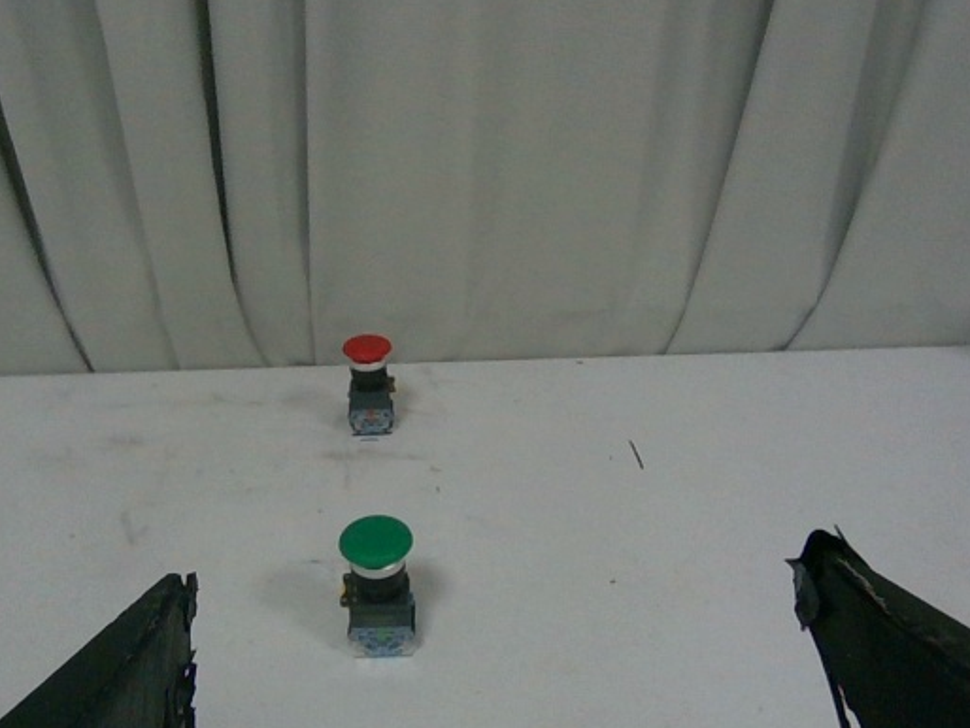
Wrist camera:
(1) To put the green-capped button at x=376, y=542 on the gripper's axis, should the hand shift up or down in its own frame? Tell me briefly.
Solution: Move down.
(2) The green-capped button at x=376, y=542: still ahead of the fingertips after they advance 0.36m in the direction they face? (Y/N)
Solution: N
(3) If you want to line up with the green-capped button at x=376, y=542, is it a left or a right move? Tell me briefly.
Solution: left
